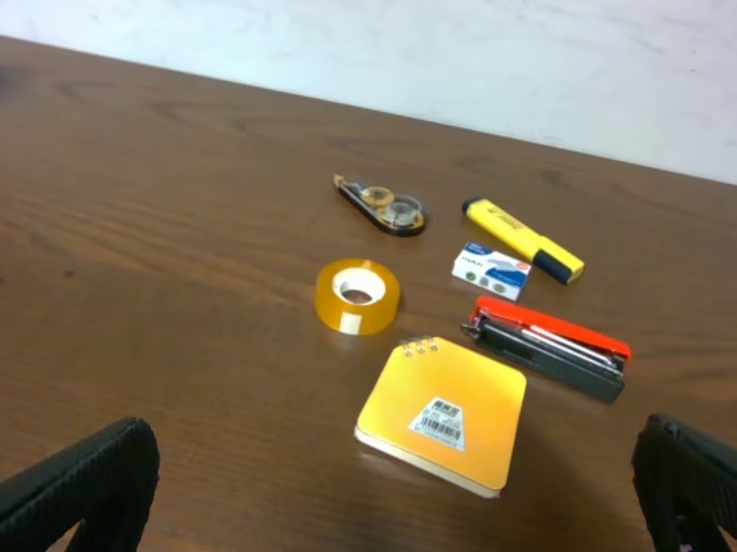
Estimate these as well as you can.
Distance of the spot at pixel (180,296) from the lens? Tell me briefly. Answer: Estimated at 13 inches.
how far is the spot at pixel (180,296) from the spot at pixel (17,517) in real life
Tell me briefly. Answer: Close to 11 inches.
From this vantage point, how far off is the spot at pixel (214,174)? Tell me briefly. Answer: 18 inches or so.
Along the viewing direction, how far away is the spot at pixel (320,269)? Tell me briefly. Answer: 14 inches, roughly.
So how far away from us is the spot at pixel (419,376) in this picture? Tell me briefly. Answer: Estimated at 11 inches.
What's the z-distance of the spot at pixel (109,350) from the camera? Tell me briefly. Answer: I'd say 11 inches.
